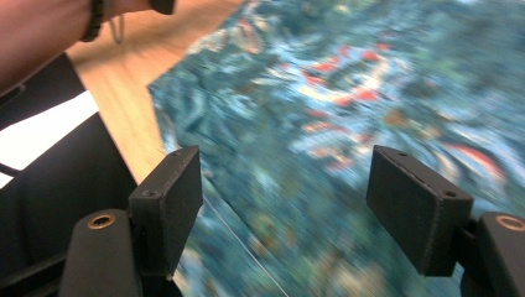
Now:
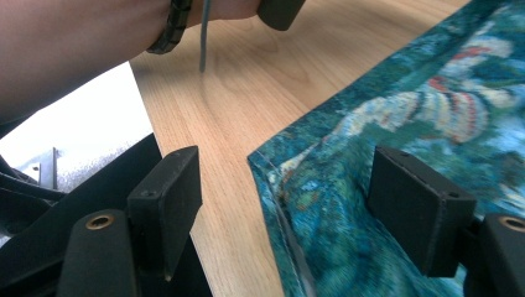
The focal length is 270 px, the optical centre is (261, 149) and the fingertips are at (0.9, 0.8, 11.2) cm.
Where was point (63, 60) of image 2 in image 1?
[20, 46]
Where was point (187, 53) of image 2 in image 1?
[111, 44]
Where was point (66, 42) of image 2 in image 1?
[21, 33]
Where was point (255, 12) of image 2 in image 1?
[150, 6]
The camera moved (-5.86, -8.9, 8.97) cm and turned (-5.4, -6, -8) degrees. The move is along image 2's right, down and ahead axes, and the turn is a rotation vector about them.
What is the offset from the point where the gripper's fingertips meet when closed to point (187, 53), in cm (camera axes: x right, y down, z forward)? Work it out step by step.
Match in image 1: (111, 44)
Lens distortion: small
With the camera's turn undone = (111, 44) rotated by (5.4, 6, 8) degrees = (158, 1)
Parallax in y = 1 - 53 = -52 px
Pixels from centre = 1 - 149 = -148 px
Depth = (focal length · move down - pixels from centre · move ahead) / parallax = (270 · (-8.9) - (-148) · 8.97) / (-52) = (-2403 - (-1327.56)) / (-52) = -1075.44 / (-52) = 20.7 cm
Right of the camera = (x - centre x) · depth / focal length = (187 - 261) · 20.7 / 270 = -5.7 cm
Down from the camera = (y - centre y) · depth / focal length = (53 - 149) · 20.7 / 270 = -7.4 cm
From the fingertips = (right, down, depth) - fingertips = (-5.7, -7.4, 20.7) - (0.9, 0.8, 11.2) = (-6.6, -8.2, 9.5) cm
Between the fingers? no
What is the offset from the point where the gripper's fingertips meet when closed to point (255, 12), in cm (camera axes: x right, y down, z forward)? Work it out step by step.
Match in image 1: (150, 6)
Lens distortion: small
With the camera's turn undone = (150, 6) rotated by (5.4, 6, 8) degrees = (199, -36)
Parallax in x = 199 - 255 = -56 px
Pixels from centre = 199 - 261 = -62 px
Depth = (focal length · move right - pixels from centre · move ahead) / parallax = (270 · (-5.86) - (-62) · 8.97) / (-56) = (-1582.2 - (-556.14)) / (-56) = -1026.06 / (-56) = 18.3 cm
Right of the camera = (x - centre x) · depth / focal length = (255 - 261) · 18.3 / 270 = -0.4 cm
Down from the camera = (y - centre y) · depth / focal length = (12 - 149) · 18.3 / 270 = -9.3 cm
From the fingertips = (right, down, depth) - fingertips = (-0.4, -9.3, 18.3) - (0.9, 0.8, 11.2) = (-1.3, -10.1, 7.1) cm
Between the fingers? no
